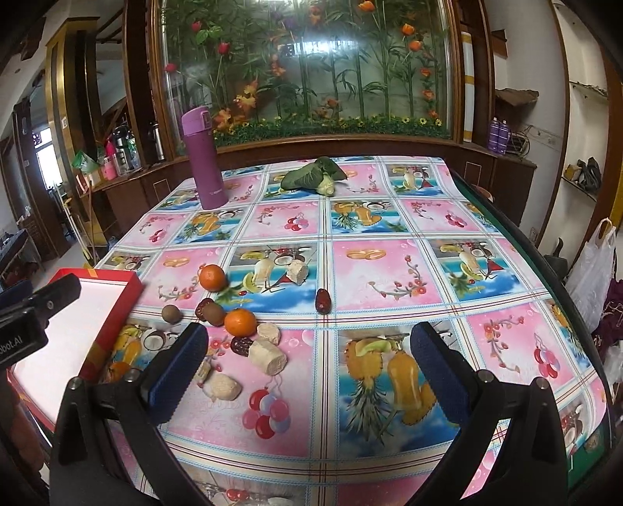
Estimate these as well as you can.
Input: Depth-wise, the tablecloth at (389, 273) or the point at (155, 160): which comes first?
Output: the tablecloth at (389, 273)
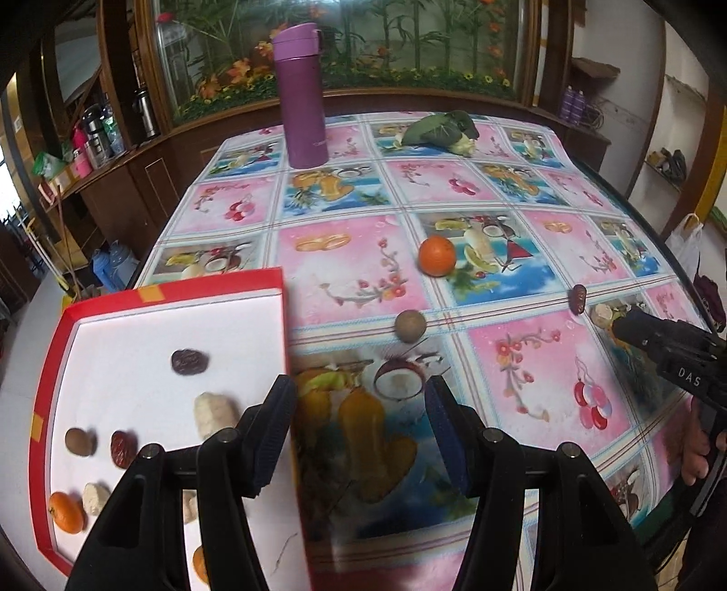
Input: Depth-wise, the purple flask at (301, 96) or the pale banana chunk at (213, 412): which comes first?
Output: the pale banana chunk
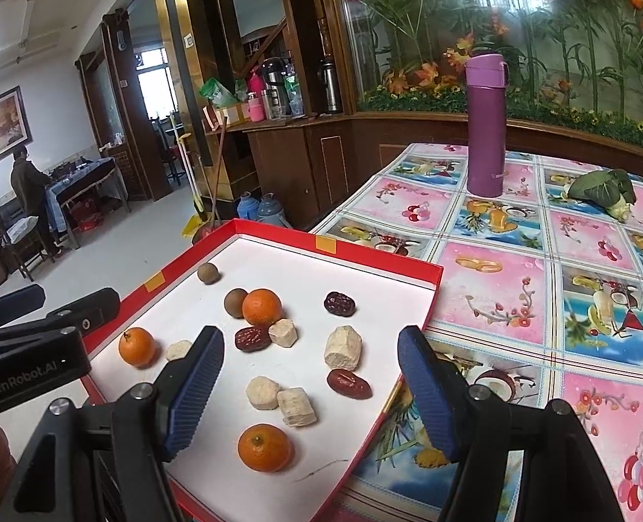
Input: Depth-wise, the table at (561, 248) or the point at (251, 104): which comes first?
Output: the table at (561, 248)
